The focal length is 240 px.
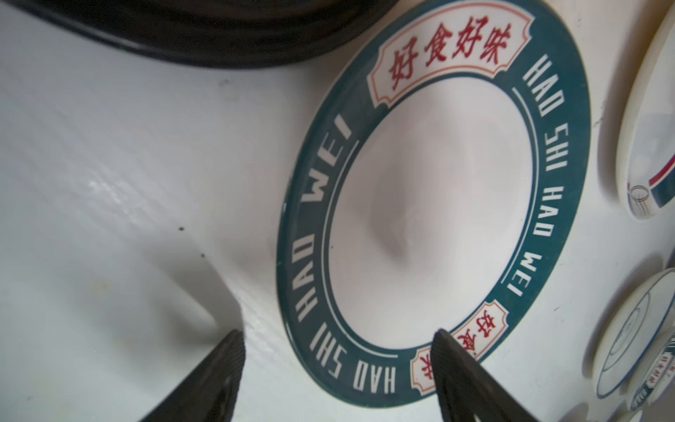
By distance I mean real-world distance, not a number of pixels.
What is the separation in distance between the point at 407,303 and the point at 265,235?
9.0cm

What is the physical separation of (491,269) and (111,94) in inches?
7.70

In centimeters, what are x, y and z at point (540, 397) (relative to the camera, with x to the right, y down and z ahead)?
(23.3, 20.5, 27.1)

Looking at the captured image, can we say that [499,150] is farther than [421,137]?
Yes

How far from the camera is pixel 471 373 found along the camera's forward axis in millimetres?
71

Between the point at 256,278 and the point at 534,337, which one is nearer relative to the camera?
the point at 256,278

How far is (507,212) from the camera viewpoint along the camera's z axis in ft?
0.48

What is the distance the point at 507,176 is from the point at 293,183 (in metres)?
0.13

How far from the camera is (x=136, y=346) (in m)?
0.08

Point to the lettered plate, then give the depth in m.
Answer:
(431, 204), 0.119 m

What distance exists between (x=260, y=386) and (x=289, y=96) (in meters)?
0.12

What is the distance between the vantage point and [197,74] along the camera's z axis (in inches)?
2.68

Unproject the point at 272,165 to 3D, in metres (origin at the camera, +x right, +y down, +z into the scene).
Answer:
(-0.022, -0.013, 0.084)

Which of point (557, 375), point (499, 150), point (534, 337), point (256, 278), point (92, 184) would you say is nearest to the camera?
point (92, 184)

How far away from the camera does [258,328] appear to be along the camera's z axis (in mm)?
100

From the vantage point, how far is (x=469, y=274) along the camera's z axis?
0.15 m

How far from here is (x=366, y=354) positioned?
0.12 meters

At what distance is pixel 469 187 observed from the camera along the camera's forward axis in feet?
0.42
